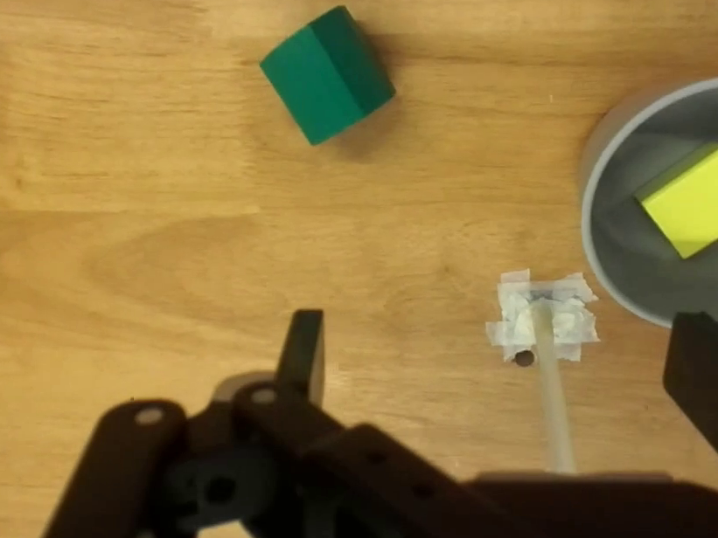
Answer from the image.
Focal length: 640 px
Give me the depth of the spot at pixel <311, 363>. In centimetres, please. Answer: approximately 13.0 cm
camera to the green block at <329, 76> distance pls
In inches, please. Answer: approximately 9.0 in
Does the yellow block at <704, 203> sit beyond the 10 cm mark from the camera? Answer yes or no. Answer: yes
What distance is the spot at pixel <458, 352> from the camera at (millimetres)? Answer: approximately 305 mm
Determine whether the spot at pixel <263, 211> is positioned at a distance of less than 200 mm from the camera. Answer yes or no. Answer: no
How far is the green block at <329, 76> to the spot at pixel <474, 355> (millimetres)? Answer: approximately 149 mm
